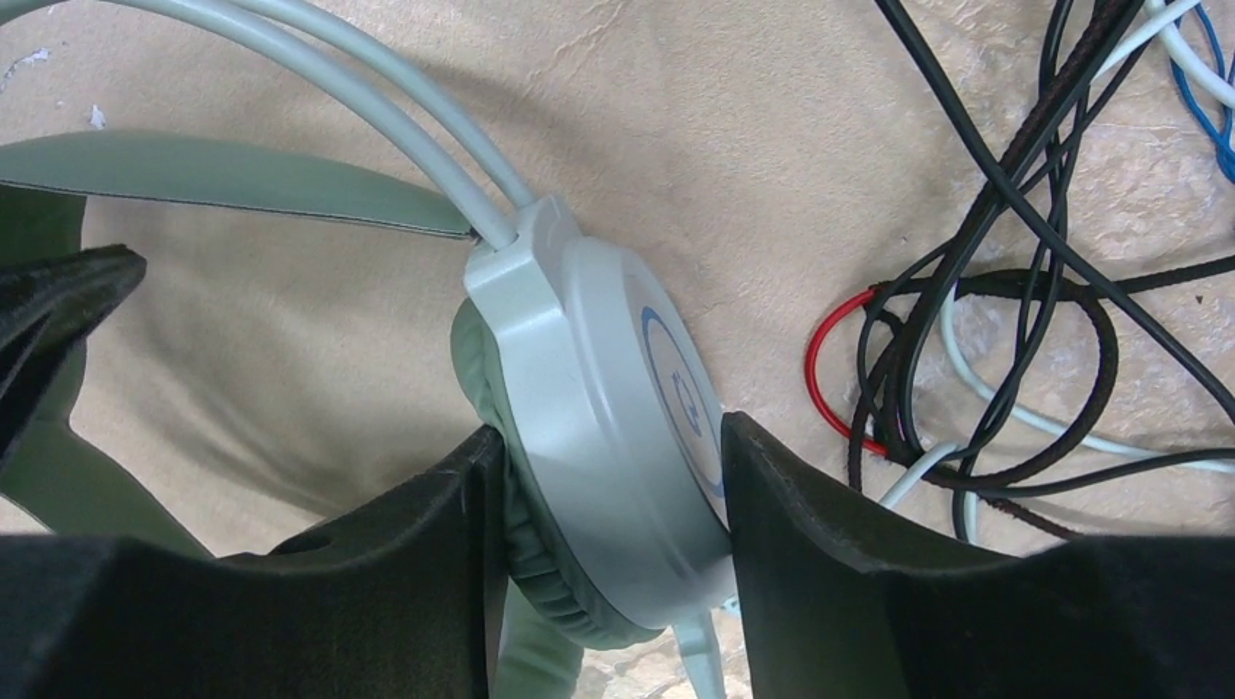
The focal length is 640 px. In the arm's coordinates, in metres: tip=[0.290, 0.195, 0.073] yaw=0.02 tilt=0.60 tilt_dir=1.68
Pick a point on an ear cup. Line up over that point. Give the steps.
Ear cup: at (564, 596)
Spot straight below the gripper: (622, 424)
Error right in the picture ≈ -0.009 m
Error up in the picture ≈ -0.023 m
Picture right, in the arm's axes = (cos(yaw), sin(yaw)) = (cos(0.02), sin(0.02)) = (1.000, 0.020)
Picture up, in the arm's axes = (-sin(yaw), cos(yaw)) = (-0.020, 1.000)
Move = error right · picture right + error up · picture up = -0.009 · (1.000, 0.020) + (-0.023) · (-0.020, 1.000) = (-0.009, -0.023) m
Target = tip + move = (0.290, 0.195) + (-0.009, -0.023) = (0.281, 0.172) m
Distance to move = √((-0.009)² + (-0.023)²) = 0.025 m
Already lined up (within 0.02 m)? 0.025 ≥ 0.02, so no
